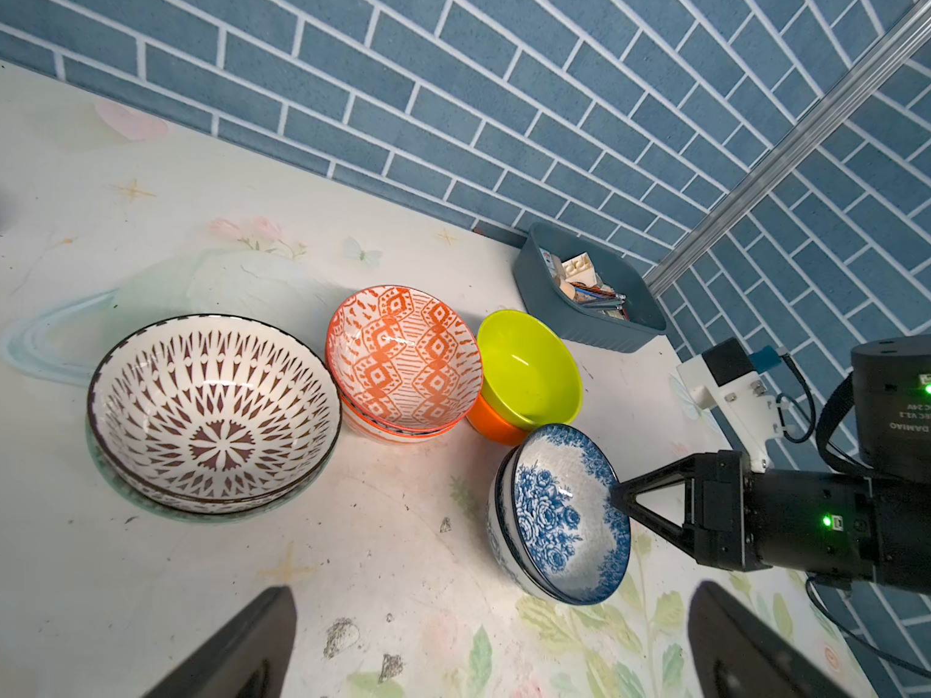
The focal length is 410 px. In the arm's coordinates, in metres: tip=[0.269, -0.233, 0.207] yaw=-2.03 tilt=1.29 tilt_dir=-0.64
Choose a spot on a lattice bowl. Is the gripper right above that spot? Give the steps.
Lattice bowl: at (212, 395)
Going straight down, the gripper lands at: (290, 695)
Error right in the image ~ -0.097 m
Error up in the image ~ 0.133 m
Image right, in the arm's axes = (cos(yaw), sin(yaw)) = (cos(-2.03), sin(-2.03)) = (-0.443, -0.896)
Image up, in the arm's axes = (-sin(yaw), cos(yaw)) = (0.896, -0.443)
Move = error right * image right + error up * image up = -0.097 * (-0.443, -0.896) + 0.133 * (0.896, -0.443) = (0.162, 0.028) m
New position = tip + move = (0.269, -0.233) + (0.162, 0.028) = (0.431, -0.205) m
Length of the move = sqrt(0.162**2 + 0.028**2) = 0.164 m
Lined up (within 0.02 m)? 0.164 >= 0.02, so no
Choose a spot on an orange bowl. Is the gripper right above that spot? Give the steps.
Orange bowl: at (484, 417)
Going straight down, the gripper lands at: (290, 695)
Error right in the image ~ 0.092 m
Error up in the image ~ 0.177 m
Image right, in the arm's axes = (cos(yaw), sin(yaw)) = (cos(-2.03), sin(-2.03)) = (-0.443, -0.896)
Image up, in the arm's axes = (-sin(yaw), cos(yaw)) = (0.896, -0.443)
Move = error right * image right + error up * image up = 0.092 * (-0.443, -0.896) + 0.177 * (0.896, -0.443) = (0.118, -0.161) m
New position = tip + move = (0.269, -0.233) + (0.118, -0.161) = (0.387, -0.394) m
Length of the move = sqrt(0.118**2 + (-0.161)**2) = 0.200 m
Lined up (within 0.02 m)? 0.200 >= 0.02, so no
